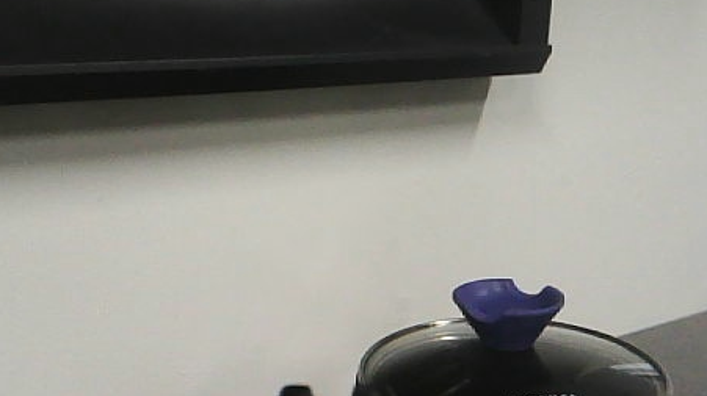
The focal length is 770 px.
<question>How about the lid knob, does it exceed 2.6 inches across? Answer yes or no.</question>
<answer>no</answer>
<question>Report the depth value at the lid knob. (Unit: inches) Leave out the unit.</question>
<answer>16.3</answer>
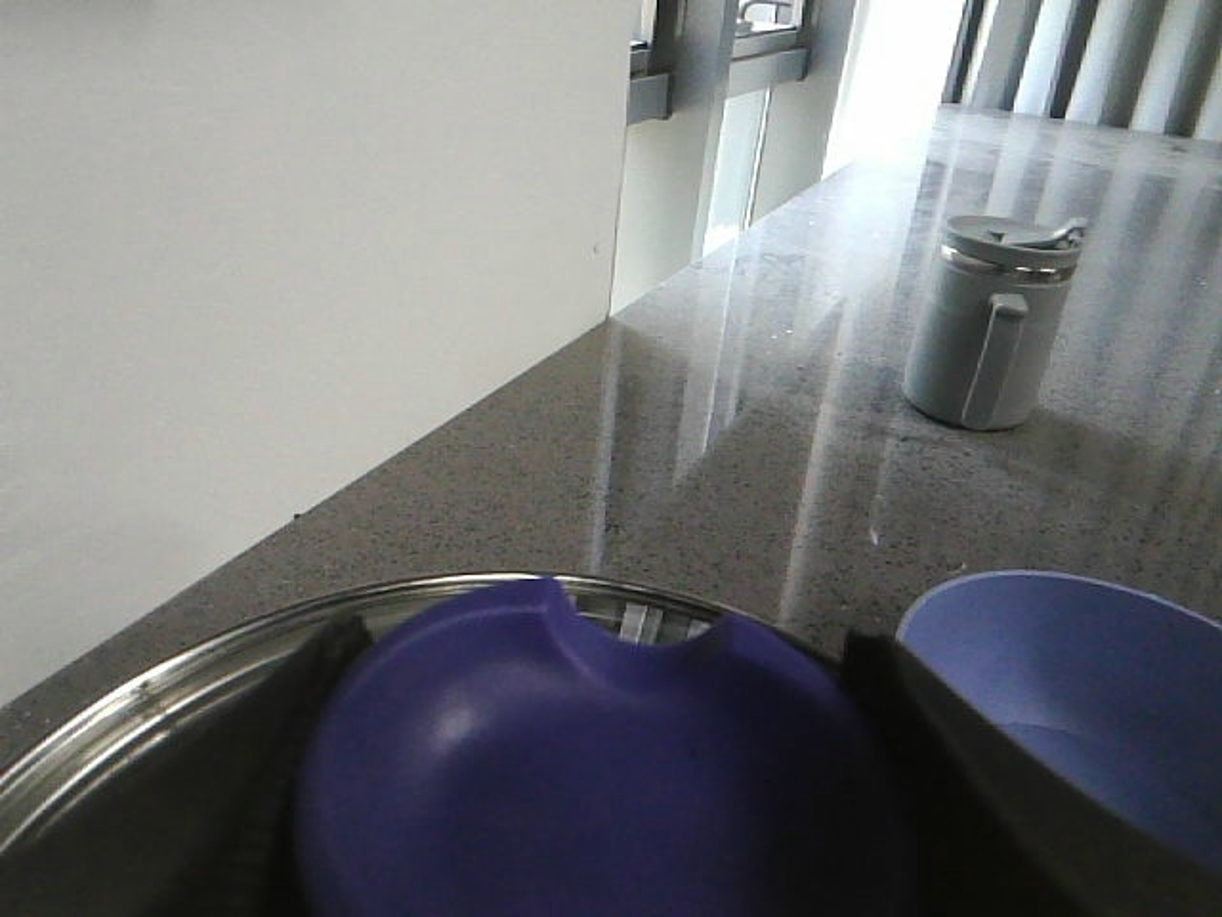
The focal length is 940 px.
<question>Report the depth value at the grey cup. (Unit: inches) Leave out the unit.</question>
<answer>22.8</answer>
